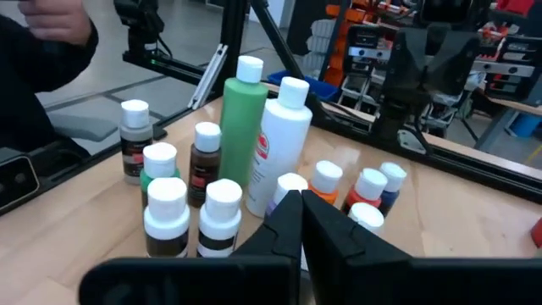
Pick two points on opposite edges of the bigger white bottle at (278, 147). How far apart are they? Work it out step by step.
Physical size ≈ 4.7 cm
Edges: (256, 142), (300, 153)
Size in pixels = √((300 - 256)² + (153 - 142)²) = 45 px
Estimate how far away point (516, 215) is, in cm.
45.2
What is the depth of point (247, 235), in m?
0.305
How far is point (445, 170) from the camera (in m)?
0.531
